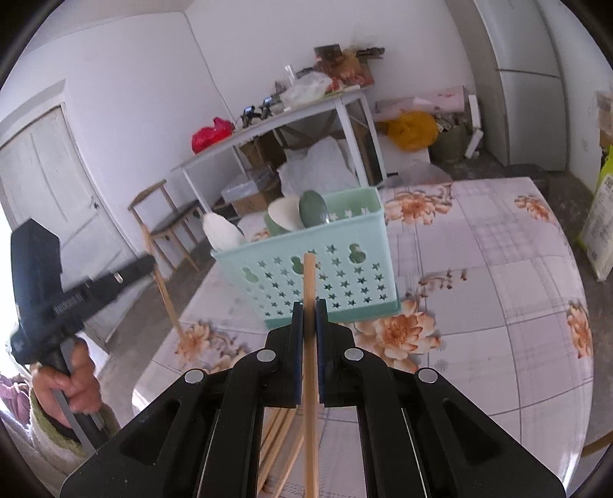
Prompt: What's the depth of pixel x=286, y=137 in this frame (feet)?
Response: approx. 7 feet

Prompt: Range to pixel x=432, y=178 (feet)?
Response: approx. 4 feet

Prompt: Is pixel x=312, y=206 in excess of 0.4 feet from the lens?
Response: yes

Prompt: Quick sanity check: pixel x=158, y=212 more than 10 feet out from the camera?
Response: no

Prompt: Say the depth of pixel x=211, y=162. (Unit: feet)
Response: approx. 7 feet

